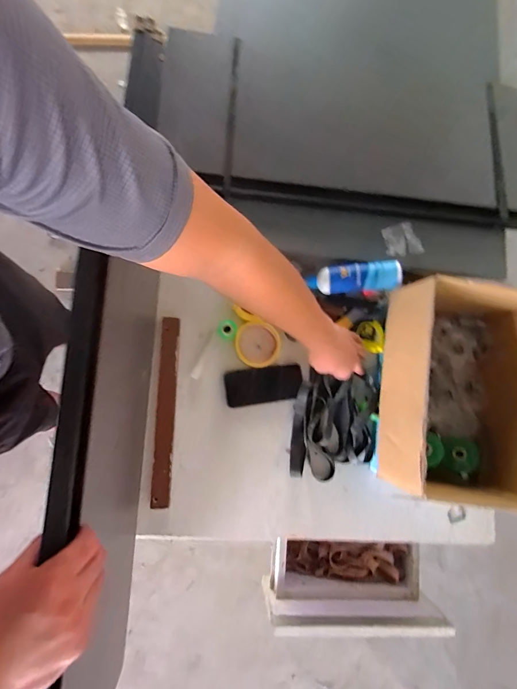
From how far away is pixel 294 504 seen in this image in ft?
2.259

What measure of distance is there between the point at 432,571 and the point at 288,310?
1537 millimetres

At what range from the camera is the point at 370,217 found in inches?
27.68

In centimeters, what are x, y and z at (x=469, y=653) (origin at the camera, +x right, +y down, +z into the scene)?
(84.6, 124.2, 137.9)

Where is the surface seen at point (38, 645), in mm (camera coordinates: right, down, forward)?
(-183, 250, 286)

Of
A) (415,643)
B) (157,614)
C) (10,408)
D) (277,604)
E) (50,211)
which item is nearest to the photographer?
(50,211)

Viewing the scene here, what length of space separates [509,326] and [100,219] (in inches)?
29.78

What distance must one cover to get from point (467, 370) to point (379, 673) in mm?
1331

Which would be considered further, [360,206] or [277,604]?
[277,604]

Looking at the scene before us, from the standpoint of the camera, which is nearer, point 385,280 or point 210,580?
point 385,280

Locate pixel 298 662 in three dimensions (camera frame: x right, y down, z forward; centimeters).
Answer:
(15.6, 122.9, 132.7)

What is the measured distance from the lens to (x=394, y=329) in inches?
24.69

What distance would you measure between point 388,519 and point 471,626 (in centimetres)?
110.6

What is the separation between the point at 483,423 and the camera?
0.709 metres

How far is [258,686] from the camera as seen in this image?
1.239 m

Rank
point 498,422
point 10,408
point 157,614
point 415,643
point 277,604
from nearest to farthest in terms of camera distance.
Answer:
point 10,408
point 498,422
point 277,604
point 157,614
point 415,643

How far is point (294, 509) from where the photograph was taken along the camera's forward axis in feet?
2.253

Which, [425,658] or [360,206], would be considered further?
[425,658]

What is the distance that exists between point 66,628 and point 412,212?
0.827m

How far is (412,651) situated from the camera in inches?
55.04

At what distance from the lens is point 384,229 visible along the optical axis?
0.703 metres

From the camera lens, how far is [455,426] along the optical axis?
0.705 m

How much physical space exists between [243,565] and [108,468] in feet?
3.297
